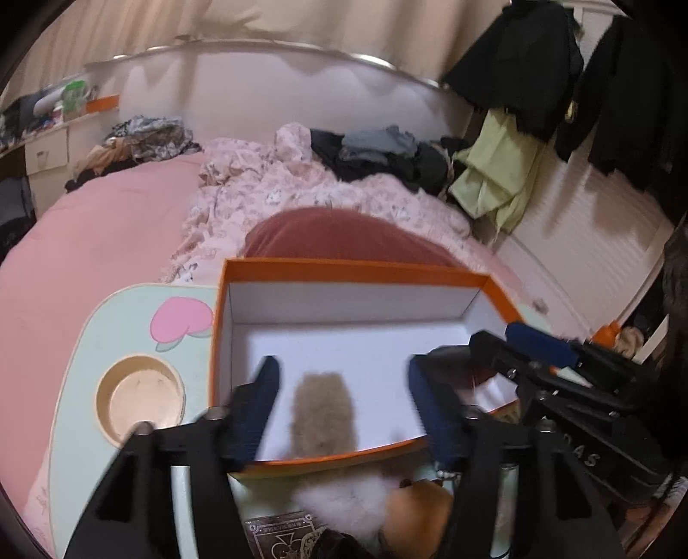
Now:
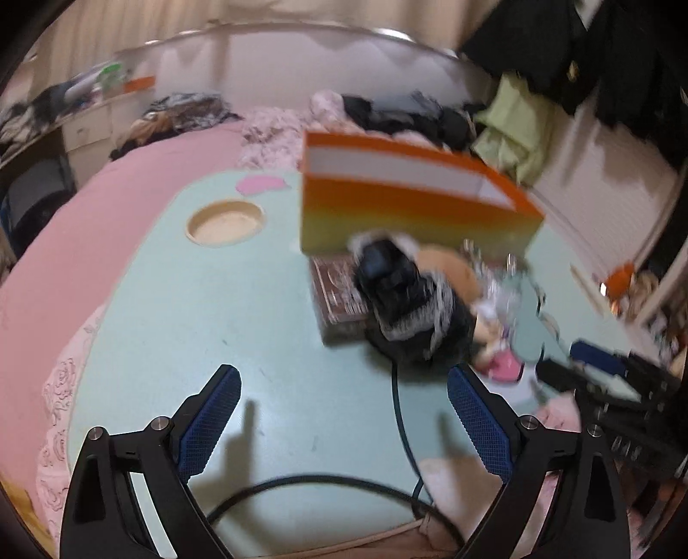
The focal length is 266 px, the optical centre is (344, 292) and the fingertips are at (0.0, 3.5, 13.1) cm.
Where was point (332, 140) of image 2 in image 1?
[260, 270]
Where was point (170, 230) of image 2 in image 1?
[80, 399]
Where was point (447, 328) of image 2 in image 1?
out of view
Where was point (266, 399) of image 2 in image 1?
out of view
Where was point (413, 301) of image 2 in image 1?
out of view
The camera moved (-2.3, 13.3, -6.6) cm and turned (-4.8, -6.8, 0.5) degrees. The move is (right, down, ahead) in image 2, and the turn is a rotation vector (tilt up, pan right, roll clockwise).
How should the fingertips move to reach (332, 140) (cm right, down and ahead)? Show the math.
Match in image 1: (260, 270)
Lens distortion: too large to triangulate
Estimated depth ≈ 24.8 cm
Right of the camera ≈ -1.3 cm
Down from the camera ≈ -16.1 cm
Offset = (right, down, depth) − fingertips = (-1.3, -16.1, 24.8) − (0.0, 3.5, 13.1) = (-1.3, -19.6, 11.7) cm
Is that point where the fingertips would close? no
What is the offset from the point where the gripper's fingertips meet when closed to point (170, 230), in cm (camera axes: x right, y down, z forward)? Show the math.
Match in image 1: (80, 399)
Lens distortion: too large to triangulate
Estimated depth ≈ 20.8 cm
Right of the camera ≈ -16.5 cm
Down from the camera ≈ -5.9 cm
Offset = (right, down, depth) − fingertips = (-16.5, -5.9, 20.8) − (0.0, 3.5, 13.1) = (-16.5, -9.4, 7.7) cm
Is that point where the fingertips would close? no
